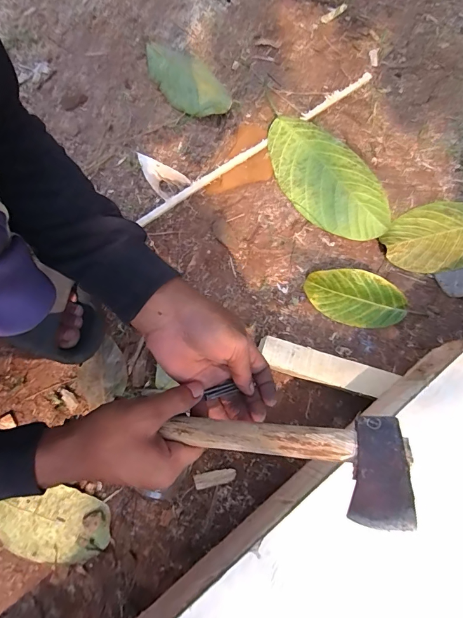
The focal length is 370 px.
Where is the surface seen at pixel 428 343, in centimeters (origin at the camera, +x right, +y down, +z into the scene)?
(27.9, 4.8, 53.6)

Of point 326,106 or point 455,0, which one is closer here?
point 326,106

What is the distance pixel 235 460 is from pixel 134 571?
0.582 ft

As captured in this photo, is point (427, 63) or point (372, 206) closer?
point (372, 206)

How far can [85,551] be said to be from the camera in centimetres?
46.1

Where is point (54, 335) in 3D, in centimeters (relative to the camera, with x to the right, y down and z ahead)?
(-22.9, 3.4, 46.8)

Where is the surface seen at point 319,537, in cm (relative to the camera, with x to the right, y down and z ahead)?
(8.4, 22.0, 37.0)

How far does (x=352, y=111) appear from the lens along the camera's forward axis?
607 mm

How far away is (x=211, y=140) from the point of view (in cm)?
58.7

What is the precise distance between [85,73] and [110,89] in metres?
0.06

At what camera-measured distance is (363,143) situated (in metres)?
0.60

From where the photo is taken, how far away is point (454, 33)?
2.167ft

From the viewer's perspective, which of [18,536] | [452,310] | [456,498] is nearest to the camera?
[456,498]

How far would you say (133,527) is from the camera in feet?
1.54

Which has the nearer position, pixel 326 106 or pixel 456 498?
pixel 456 498

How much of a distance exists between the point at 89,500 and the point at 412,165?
679mm

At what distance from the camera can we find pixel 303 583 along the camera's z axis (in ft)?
1.17

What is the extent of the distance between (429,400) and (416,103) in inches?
19.87

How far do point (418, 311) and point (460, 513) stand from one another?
26.0cm

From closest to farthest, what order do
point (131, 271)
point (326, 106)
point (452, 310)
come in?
point (131, 271) < point (452, 310) < point (326, 106)

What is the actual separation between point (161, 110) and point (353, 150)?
1.051ft

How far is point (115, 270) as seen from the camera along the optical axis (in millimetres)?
320

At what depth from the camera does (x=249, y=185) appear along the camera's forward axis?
0.57 meters
